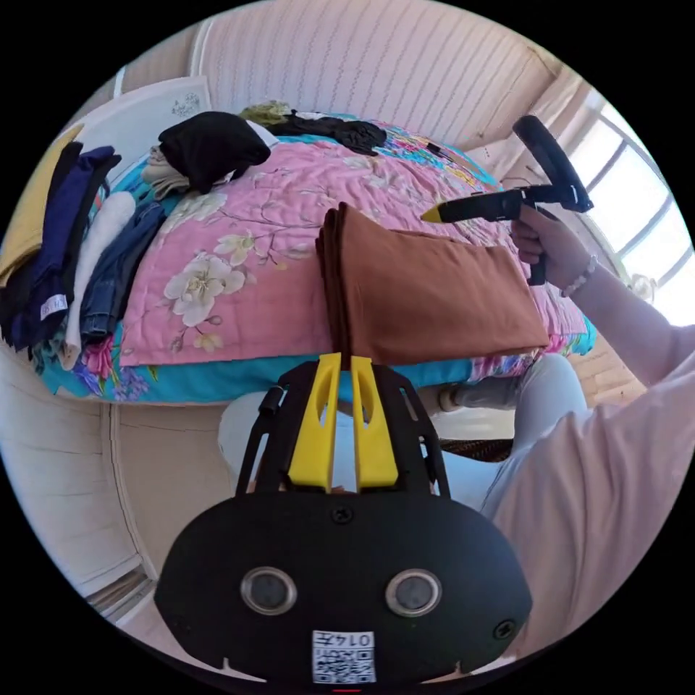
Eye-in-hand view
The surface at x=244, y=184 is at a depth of 0.369 m.
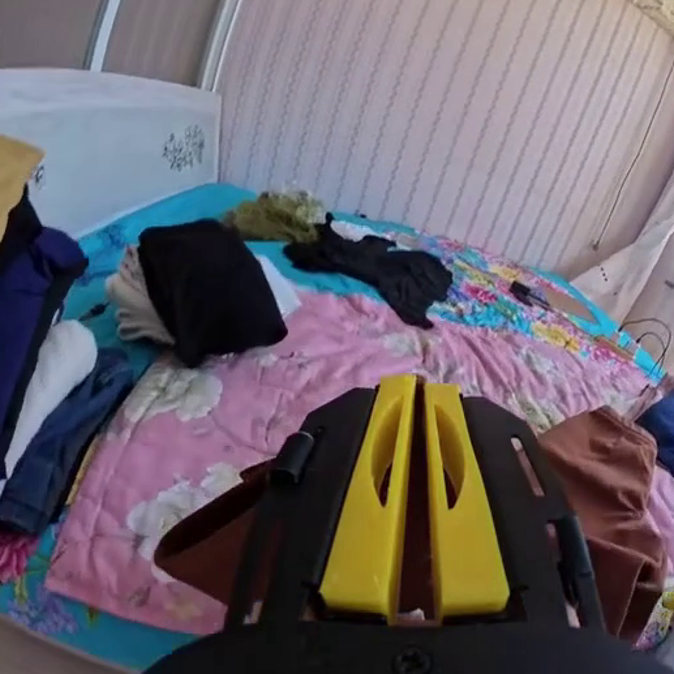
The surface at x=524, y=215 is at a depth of 2.071 m.
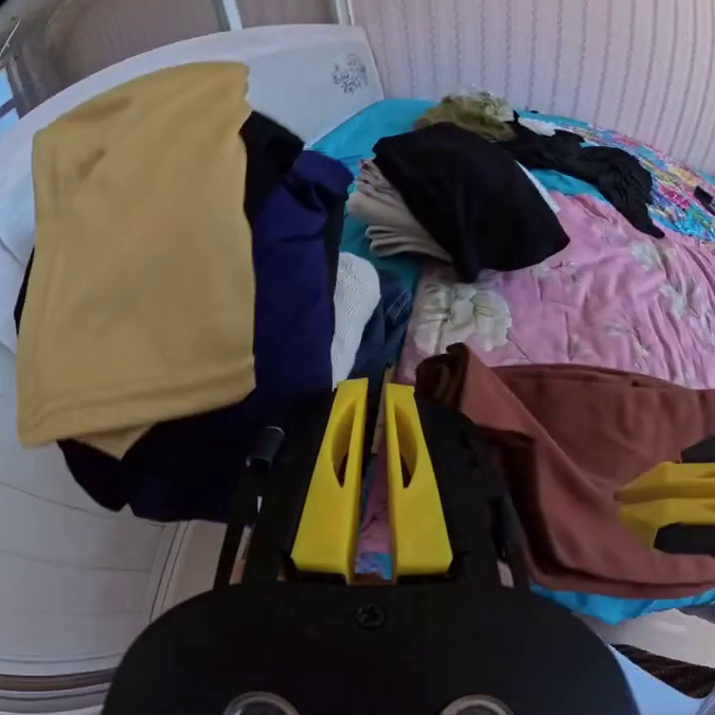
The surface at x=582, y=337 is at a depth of 0.384 m.
